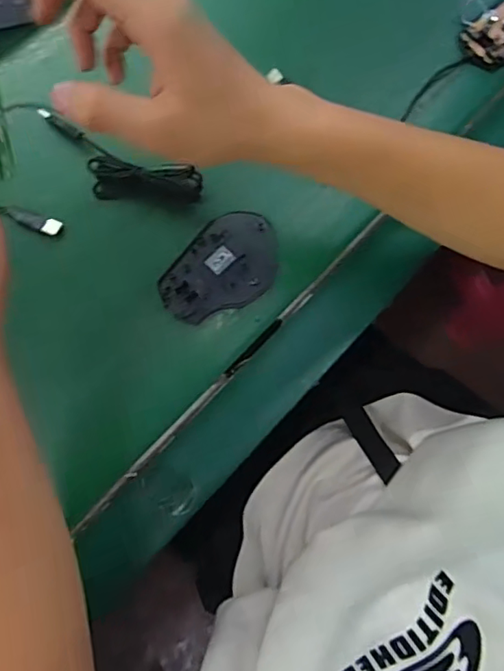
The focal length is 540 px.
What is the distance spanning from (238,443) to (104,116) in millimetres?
282

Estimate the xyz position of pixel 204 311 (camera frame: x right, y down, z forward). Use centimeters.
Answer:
(-3.9, -2.5, 45.1)

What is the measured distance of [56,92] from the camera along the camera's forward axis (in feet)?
0.82

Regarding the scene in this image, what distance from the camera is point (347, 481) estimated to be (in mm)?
535

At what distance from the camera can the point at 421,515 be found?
0.43 meters

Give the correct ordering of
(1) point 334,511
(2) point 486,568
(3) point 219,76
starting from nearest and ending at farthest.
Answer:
1. (3) point 219,76
2. (2) point 486,568
3. (1) point 334,511

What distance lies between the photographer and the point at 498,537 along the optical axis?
321 millimetres

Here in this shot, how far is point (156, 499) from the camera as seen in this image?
0.44m

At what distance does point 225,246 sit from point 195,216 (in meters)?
0.04

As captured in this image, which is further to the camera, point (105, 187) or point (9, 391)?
point (105, 187)

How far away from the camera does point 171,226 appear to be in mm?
475

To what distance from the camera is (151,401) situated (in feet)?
1.62

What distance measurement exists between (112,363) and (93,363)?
0.051 ft

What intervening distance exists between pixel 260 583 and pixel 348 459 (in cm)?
13.5

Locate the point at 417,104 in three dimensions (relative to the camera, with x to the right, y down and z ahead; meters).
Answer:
(0.157, -0.221, 0.479)

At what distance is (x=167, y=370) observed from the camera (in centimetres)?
50.0

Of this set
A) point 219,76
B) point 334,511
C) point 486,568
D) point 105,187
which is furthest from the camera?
point 334,511

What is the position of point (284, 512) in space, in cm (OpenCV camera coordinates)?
(3.1, 15.7, 55.1)

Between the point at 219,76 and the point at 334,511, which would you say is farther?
the point at 334,511

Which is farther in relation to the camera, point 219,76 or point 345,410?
point 345,410

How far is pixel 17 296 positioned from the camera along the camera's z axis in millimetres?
459

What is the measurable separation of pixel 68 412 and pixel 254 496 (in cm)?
20.5

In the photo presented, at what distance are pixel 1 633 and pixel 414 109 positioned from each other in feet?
1.62
